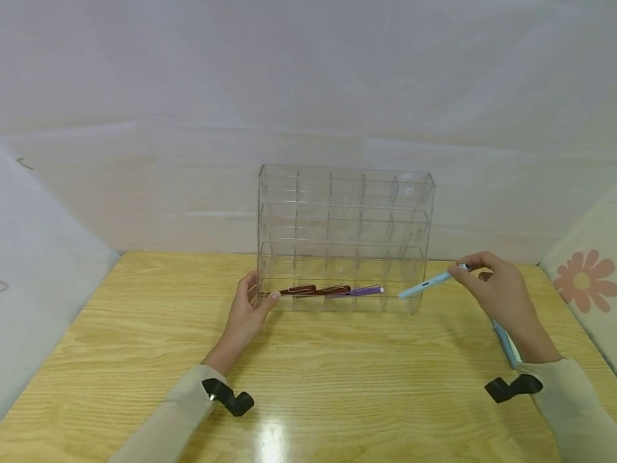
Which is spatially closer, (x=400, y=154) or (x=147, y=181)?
(x=400, y=154)

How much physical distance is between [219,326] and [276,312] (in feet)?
0.342

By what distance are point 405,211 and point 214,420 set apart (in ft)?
1.658

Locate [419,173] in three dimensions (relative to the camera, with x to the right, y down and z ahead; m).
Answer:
(0.202, -0.118, 0.540)

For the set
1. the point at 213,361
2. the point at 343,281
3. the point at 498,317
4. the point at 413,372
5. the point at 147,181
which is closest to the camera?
the point at 498,317

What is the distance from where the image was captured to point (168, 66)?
0.450 meters

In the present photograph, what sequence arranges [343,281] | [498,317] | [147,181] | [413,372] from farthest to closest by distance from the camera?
[343,281] > [147,181] > [413,372] > [498,317]

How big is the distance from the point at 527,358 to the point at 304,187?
43.4 cm

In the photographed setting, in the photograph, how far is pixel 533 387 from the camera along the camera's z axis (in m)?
0.334

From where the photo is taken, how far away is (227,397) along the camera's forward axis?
42.9 cm

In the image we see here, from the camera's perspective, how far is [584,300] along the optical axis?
1.915 feet

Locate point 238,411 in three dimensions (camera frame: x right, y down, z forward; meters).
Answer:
(-0.093, 0.267, 0.423)

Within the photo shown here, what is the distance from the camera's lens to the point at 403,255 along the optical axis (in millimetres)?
674

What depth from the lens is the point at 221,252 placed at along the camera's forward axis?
73.2cm

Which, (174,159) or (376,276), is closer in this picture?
(174,159)

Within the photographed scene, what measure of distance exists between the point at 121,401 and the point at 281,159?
483 millimetres

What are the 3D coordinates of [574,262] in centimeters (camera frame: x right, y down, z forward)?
(58.8, 7.6, 62.1)

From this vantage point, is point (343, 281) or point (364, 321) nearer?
point (364, 321)

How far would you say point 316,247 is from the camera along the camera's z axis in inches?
26.64

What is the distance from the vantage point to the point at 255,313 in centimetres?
51.4

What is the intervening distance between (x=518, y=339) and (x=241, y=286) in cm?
43.0

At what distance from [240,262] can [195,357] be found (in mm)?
239

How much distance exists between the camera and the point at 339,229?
2.174ft
